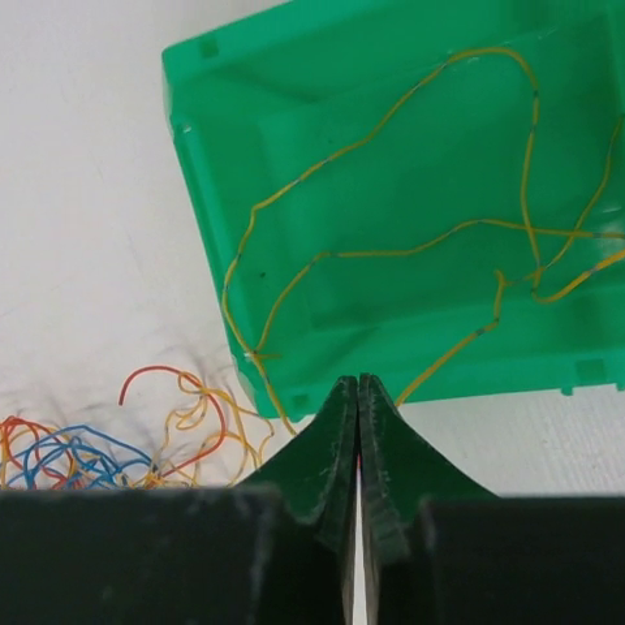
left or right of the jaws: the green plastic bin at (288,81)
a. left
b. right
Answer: a
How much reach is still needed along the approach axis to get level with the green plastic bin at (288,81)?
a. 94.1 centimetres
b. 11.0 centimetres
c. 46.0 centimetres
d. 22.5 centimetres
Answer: b
